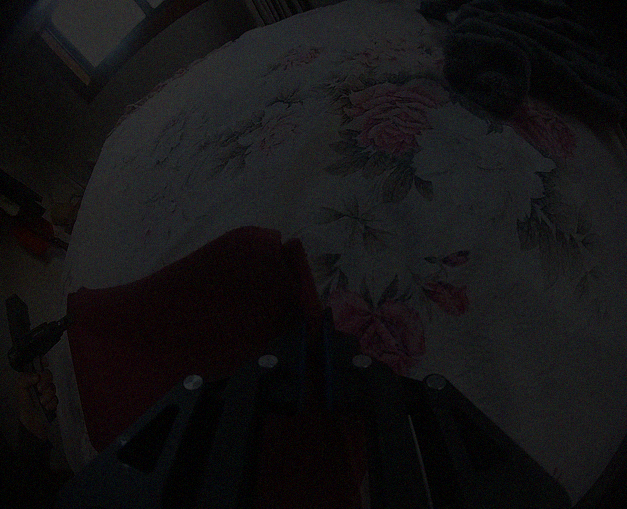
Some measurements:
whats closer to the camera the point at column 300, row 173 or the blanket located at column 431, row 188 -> blanket located at column 431, row 188
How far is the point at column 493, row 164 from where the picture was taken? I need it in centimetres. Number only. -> 16.8
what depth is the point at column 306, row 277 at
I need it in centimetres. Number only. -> 11.6
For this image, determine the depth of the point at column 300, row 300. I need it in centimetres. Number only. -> 11.5
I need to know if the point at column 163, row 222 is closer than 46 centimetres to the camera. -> Yes.
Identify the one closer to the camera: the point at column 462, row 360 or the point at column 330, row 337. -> point at column 330, row 337
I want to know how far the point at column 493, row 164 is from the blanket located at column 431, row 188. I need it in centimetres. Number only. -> 7.3
